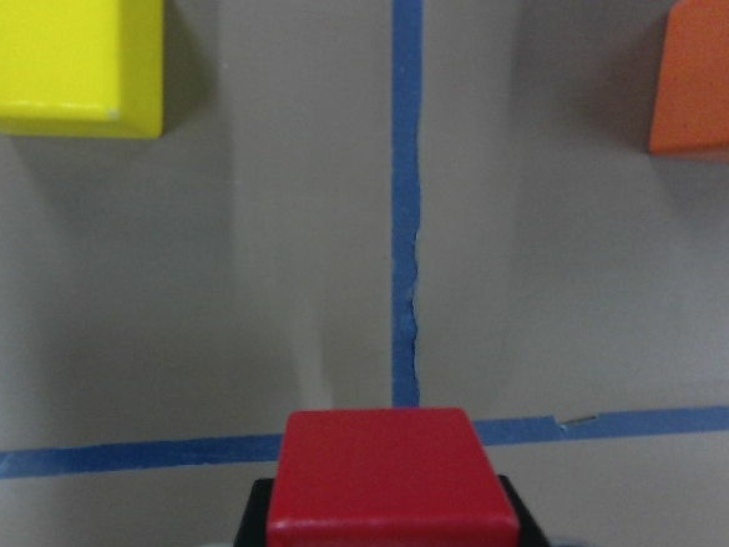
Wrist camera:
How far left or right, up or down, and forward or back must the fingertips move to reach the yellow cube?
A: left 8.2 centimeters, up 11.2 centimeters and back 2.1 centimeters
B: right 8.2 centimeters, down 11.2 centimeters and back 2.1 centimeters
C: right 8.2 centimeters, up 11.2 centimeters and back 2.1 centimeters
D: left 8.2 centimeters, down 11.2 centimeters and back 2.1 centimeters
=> A
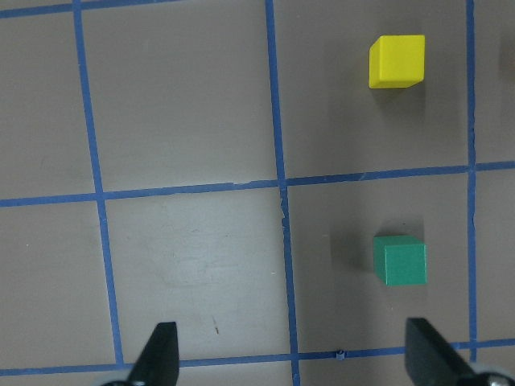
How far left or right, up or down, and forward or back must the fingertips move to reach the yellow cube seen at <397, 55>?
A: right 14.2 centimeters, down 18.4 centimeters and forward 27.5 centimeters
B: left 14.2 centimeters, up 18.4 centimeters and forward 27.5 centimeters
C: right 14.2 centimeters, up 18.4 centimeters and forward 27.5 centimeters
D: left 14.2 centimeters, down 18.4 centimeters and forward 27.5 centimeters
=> C
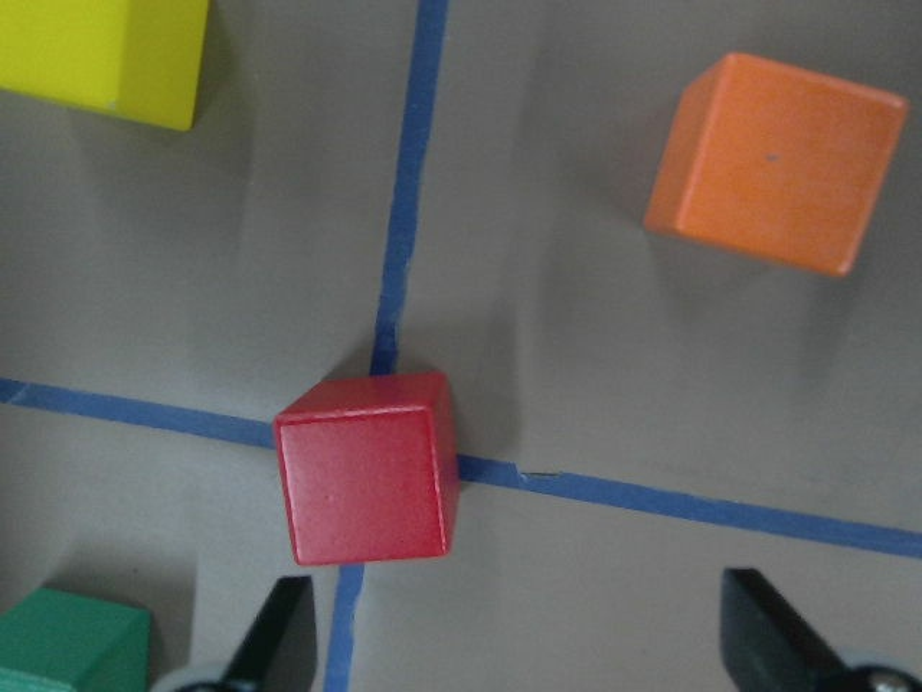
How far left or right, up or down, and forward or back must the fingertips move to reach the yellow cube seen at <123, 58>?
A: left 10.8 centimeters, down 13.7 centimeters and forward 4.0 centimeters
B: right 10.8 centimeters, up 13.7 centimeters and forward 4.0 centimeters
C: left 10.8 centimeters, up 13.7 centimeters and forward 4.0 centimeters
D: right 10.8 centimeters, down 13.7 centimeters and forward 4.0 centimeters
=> C
